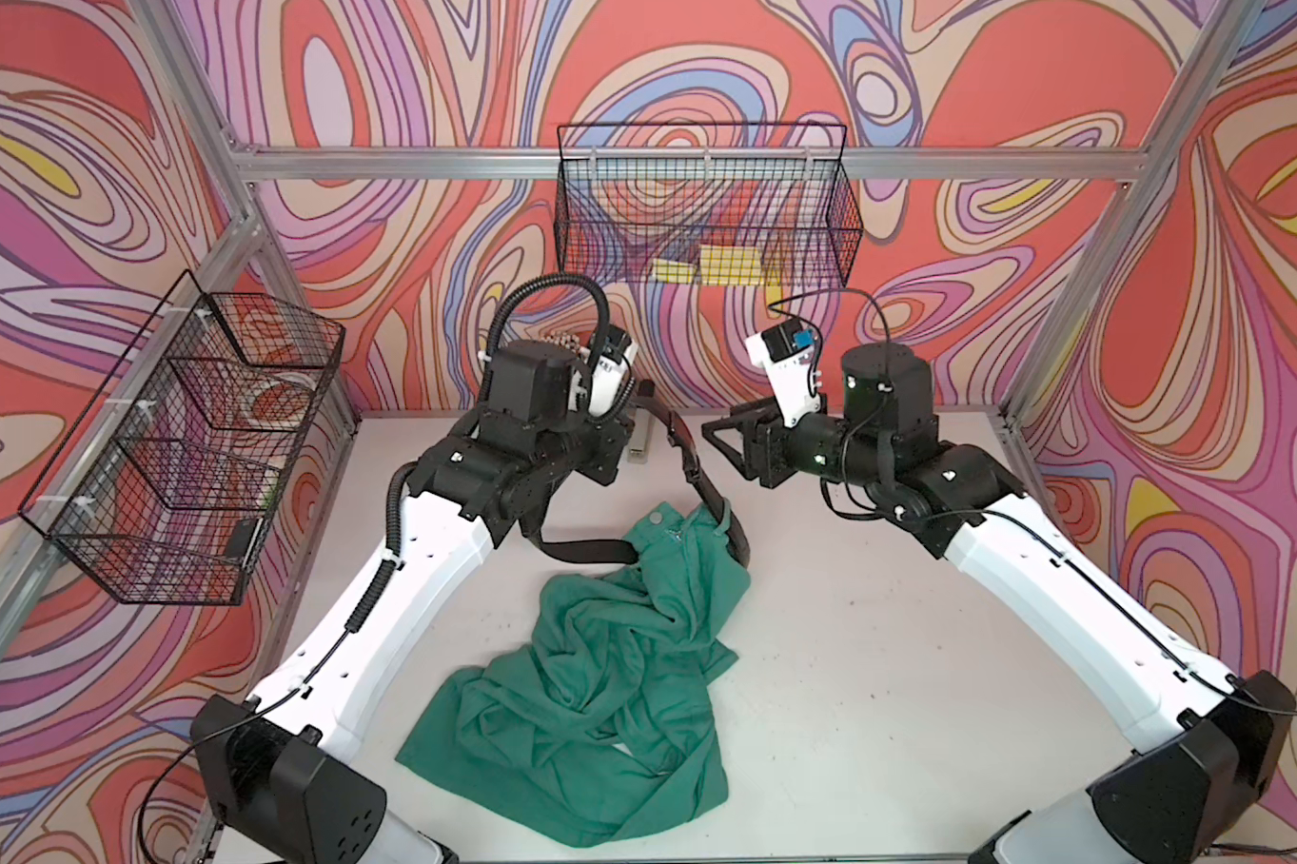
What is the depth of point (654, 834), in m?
0.785
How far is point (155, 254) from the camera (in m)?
0.790
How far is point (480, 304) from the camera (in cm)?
110.5
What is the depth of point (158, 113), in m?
0.801
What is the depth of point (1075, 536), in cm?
111.2
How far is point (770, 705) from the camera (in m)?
0.897
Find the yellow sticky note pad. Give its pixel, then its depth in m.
(725, 270), 0.853 m
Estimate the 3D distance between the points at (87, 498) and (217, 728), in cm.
37.9
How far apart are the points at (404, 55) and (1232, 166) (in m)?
0.981
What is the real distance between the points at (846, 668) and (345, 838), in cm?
66.2
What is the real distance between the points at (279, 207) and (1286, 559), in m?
1.292
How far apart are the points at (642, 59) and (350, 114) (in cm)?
37.4
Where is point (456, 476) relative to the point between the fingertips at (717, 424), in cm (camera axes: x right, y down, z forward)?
-21.5, 5.5, -21.1
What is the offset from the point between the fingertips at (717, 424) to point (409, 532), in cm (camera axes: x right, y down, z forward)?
-24.0, 9.5, -23.9
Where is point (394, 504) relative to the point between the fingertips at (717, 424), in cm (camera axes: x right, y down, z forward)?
-25.3, 7.6, -23.5
